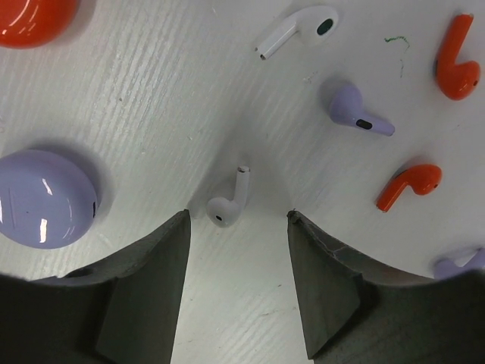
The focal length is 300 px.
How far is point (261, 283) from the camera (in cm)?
17.3
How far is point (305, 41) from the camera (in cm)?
11.8
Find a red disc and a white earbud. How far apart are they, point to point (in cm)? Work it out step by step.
Red disc: at (31, 23), depth ≈ 10.4 cm
White earbud: at (315, 22), depth ≈ 10.8 cm
Offset in the image plane ≈ 10.2 cm
Depth offset = 10.8 − 10.4 = 0.4 cm
Total distance = √(offset in the image plane² + depth offset²) = √(10.2² + 0.4²) = 10.2 cm
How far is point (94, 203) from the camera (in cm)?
14.1
